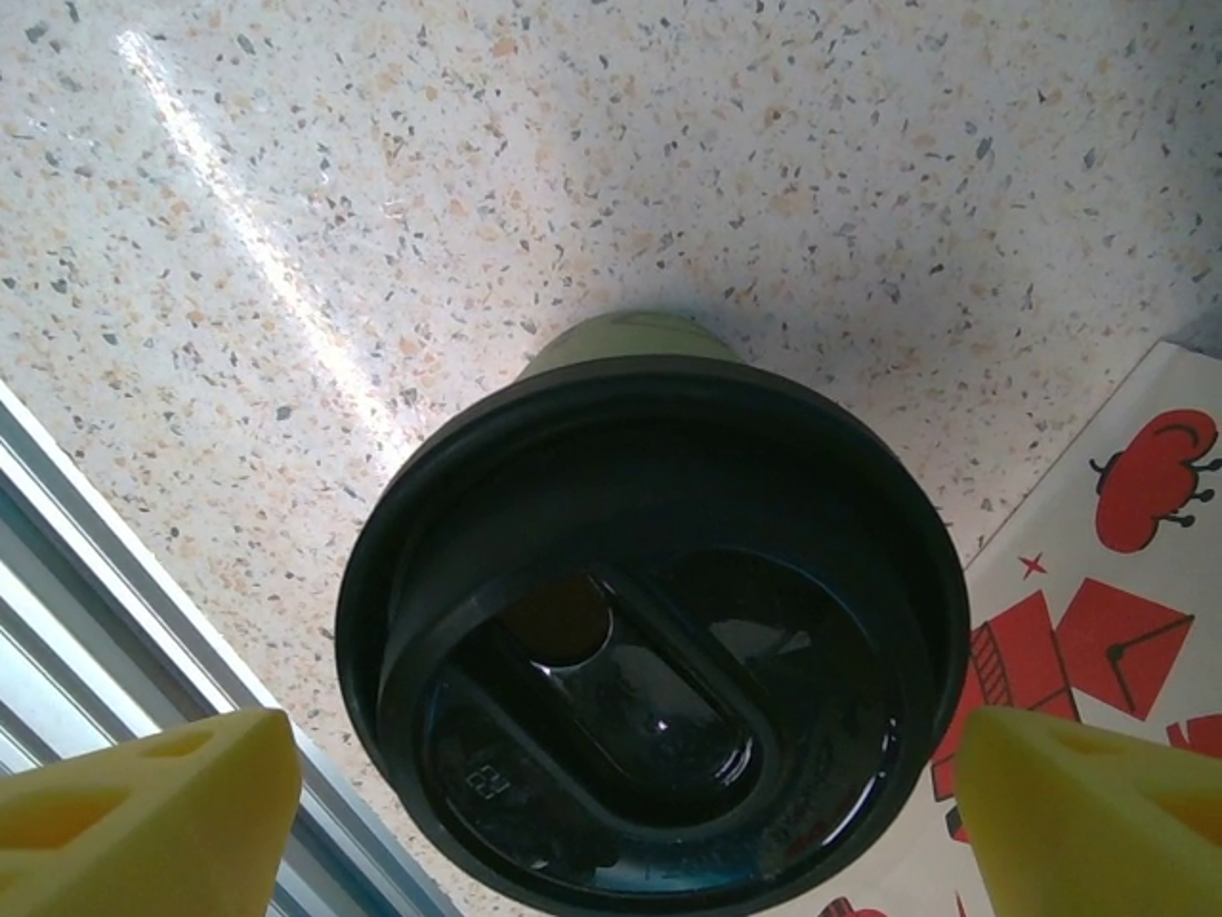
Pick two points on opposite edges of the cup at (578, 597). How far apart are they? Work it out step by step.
True size ≈ 7.9 cm
Edge pixels: (387, 488), (912, 788)
Size in pixels = sqrt((912 - 387)^2 + (788 - 488)^2) = 605 px
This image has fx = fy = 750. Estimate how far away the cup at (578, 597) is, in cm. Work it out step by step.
Distance from the camera = focal length * true size / size in pixels = 750 * 7.9 / 605 = 9.8 cm
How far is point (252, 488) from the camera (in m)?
0.21
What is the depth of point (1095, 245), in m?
0.19
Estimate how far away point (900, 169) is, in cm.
18.0
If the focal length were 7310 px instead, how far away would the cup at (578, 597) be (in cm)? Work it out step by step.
Distance from the camera = focal length * true size / size in pixels = 7310 * 7.9 / 605 = 95.5 cm
